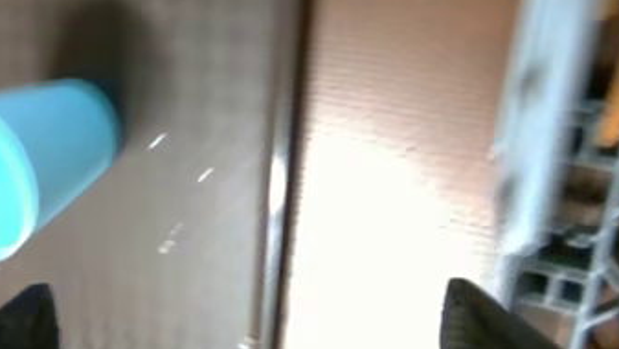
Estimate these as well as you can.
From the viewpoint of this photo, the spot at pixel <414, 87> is 275 millimetres away.
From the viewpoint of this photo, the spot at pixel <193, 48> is 299 millimetres away.
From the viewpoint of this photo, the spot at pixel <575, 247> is 267 millimetres away.
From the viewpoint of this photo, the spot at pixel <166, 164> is 328 millimetres away.
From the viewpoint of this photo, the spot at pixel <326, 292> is 329 millimetres away.
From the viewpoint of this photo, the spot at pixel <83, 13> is 311 millimetres away.
